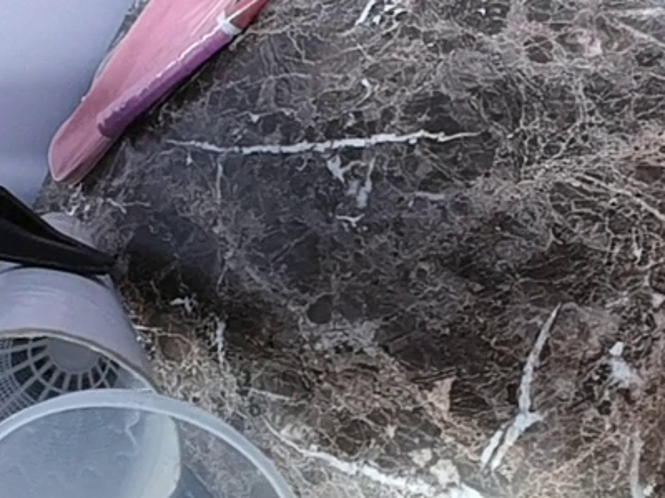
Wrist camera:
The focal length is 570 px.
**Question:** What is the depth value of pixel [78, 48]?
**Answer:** 64.8 centimetres

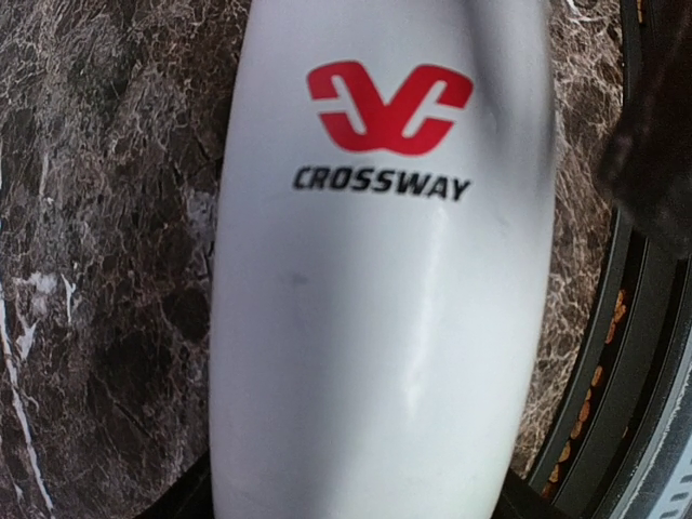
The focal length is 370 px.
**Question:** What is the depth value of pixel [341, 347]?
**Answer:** 3.9 centimetres

